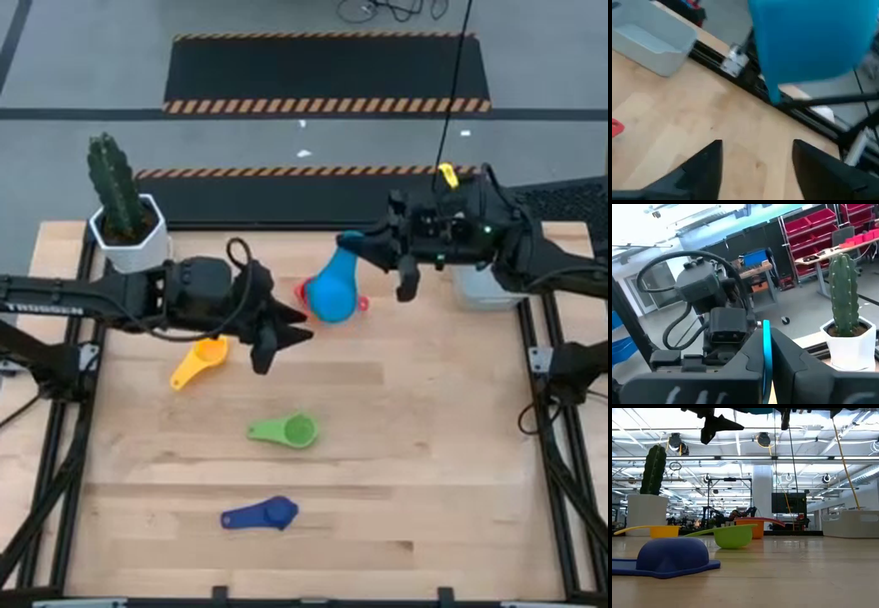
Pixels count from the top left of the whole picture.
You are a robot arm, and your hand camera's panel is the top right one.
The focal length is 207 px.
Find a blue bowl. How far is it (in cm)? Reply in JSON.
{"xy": [813, 38], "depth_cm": 13.2}
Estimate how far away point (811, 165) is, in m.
0.084
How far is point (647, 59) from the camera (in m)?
0.452
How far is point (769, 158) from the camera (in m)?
0.478
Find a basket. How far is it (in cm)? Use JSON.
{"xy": [642, 35], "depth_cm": 53.4}
